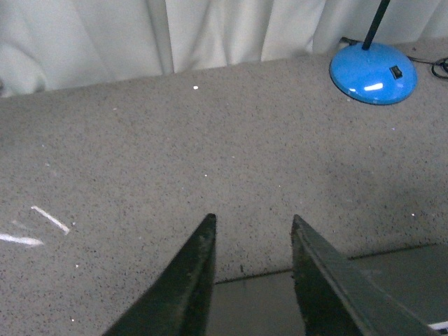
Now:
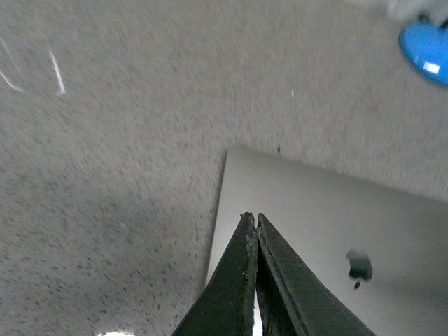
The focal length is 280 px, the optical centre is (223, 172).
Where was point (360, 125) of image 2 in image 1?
[319, 196]
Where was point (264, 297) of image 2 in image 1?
on the gripper
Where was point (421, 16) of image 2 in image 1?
[342, 38]
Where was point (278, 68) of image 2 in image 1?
[219, 176]
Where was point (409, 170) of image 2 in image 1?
[386, 222]
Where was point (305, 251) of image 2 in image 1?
out of view
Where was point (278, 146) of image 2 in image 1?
[243, 265]
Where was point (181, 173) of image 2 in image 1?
out of view
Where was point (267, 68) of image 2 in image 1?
[209, 181]
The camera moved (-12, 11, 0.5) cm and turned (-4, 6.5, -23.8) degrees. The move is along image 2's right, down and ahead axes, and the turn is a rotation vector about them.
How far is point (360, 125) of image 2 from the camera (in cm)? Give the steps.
Match in image 1: (319, 196)
Lens distortion: small
With the camera's turn undone = (319, 196) rotated by (4, -6.5, 23.8) degrees = (272, 205)
Parallax in x = 272 - 360 = -88 px
Pixels from centre = 272 - 223 = 49 px
Depth = (focal length * move right - pixels from centre * move ahead) / parallax = (280 * (-12) - 49 * 0.5) / (-88) = (-3360 - 24.5) / (-88) = -3384.5 / (-88) = 38.5 cm
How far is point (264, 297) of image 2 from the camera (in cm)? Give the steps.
Match in image 1: it moves with the camera, so can't triangulate
Depth: about 8.2 cm
